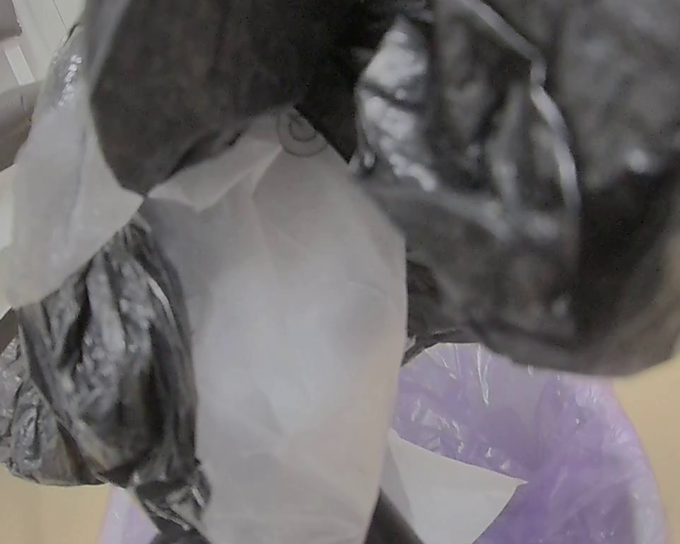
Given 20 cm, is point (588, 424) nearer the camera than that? Yes
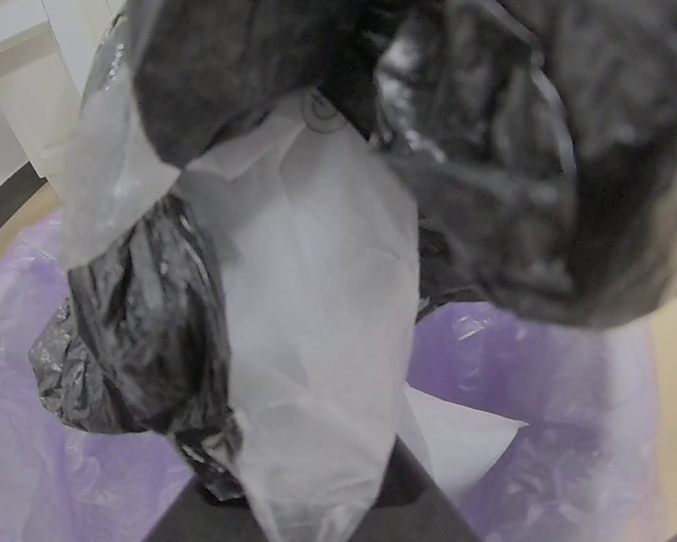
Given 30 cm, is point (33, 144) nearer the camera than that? No
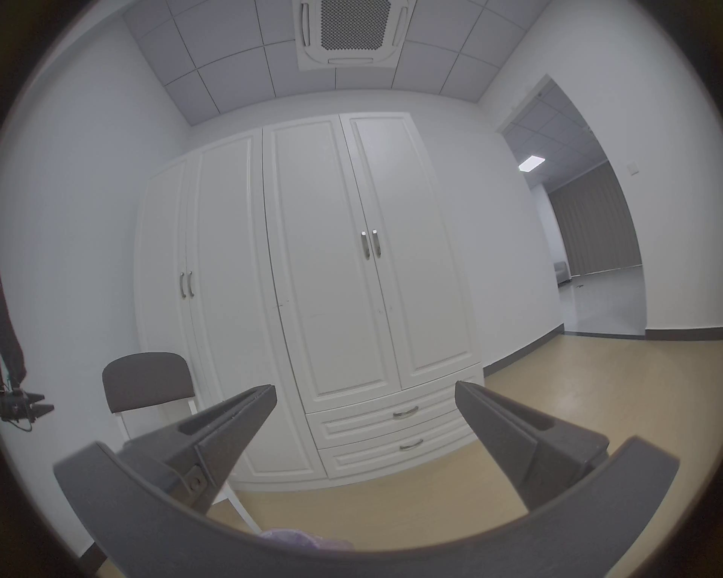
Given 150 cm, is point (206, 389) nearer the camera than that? Yes
